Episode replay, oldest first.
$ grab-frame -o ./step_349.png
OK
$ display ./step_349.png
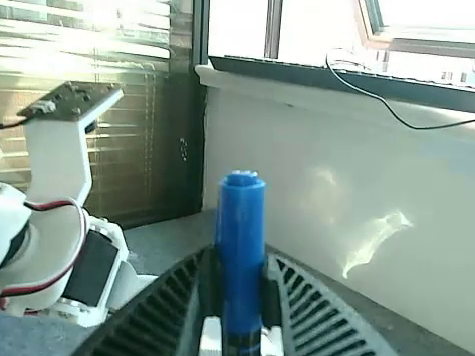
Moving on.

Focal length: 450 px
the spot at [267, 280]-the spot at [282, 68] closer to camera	the spot at [267, 280]
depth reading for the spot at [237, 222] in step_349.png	4.7 inches
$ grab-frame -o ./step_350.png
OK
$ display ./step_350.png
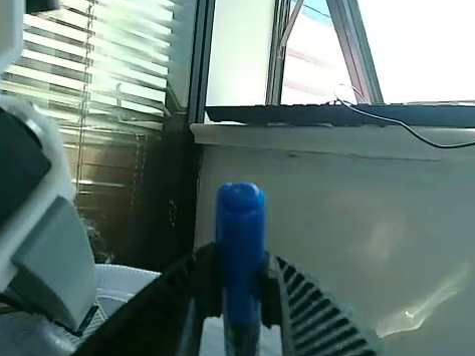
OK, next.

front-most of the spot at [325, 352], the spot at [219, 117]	the spot at [325, 352]
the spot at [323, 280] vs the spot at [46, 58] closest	the spot at [323, 280]
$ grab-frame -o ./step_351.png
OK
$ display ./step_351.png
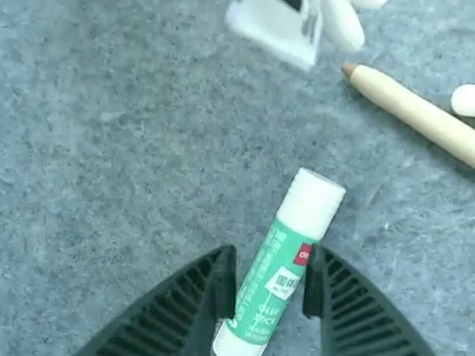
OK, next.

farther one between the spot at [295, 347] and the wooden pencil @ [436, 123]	the spot at [295, 347]
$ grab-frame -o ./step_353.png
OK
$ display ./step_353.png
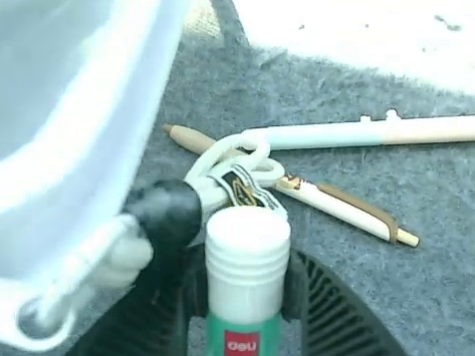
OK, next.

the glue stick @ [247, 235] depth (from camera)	4.5 inches
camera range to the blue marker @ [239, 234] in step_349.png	4.7 inches
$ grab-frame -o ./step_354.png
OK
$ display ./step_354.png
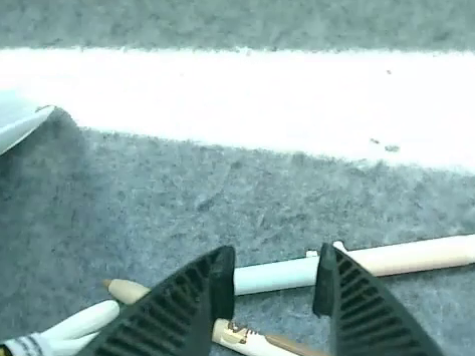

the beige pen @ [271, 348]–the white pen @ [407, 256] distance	2.8 inches
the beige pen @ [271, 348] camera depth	7.7 inches
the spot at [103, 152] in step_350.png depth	27.8 inches
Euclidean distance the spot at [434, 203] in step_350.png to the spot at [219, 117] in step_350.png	12.9 inches
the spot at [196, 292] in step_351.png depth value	4.3 inches
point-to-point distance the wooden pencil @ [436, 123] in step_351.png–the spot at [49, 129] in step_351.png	7.0 inches
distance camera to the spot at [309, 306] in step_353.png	4.1 inches
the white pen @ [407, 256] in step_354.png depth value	7.2 inches
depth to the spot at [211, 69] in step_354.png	9.2 inches
